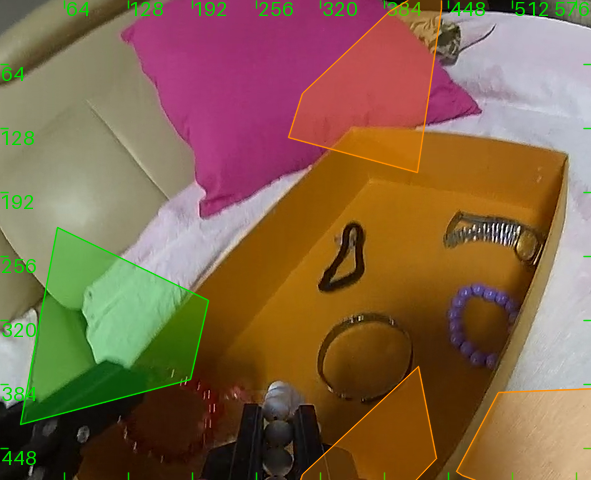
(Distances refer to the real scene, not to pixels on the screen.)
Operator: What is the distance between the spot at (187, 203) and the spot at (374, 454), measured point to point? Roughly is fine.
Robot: I get 41 cm.
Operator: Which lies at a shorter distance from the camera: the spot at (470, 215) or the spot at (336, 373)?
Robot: The spot at (336, 373) is the nearer one.
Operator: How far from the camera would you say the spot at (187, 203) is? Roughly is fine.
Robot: Looks like 51 cm.
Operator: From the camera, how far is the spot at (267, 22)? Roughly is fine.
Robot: The spot at (267, 22) sits about 46 cm away.
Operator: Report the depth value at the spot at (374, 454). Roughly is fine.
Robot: Maybe 18 cm.
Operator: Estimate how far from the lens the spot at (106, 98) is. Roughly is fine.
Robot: I'd say 53 cm.
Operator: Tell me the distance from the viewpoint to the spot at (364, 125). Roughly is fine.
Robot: 45 cm or so.
